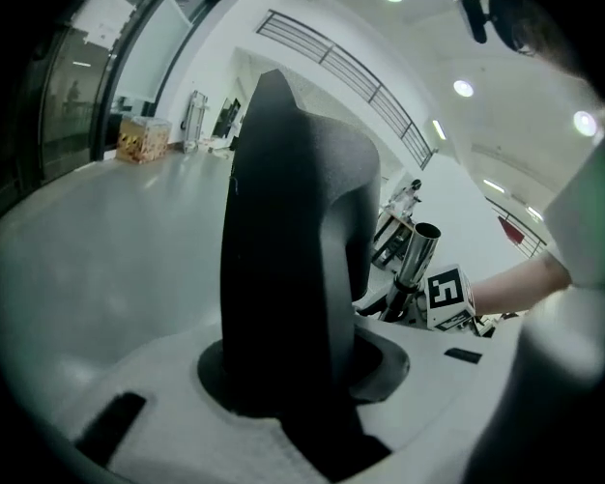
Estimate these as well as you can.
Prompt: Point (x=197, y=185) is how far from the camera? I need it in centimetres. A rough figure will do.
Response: 131 centimetres.

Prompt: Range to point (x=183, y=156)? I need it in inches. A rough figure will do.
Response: 70 inches.

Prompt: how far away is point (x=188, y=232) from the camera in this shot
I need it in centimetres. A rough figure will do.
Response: 79 centimetres.

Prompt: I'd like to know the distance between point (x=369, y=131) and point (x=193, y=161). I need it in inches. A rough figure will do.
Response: 162 inches.

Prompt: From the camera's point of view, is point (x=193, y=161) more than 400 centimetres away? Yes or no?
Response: No.

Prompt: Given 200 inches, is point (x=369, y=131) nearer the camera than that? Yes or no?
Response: Yes.

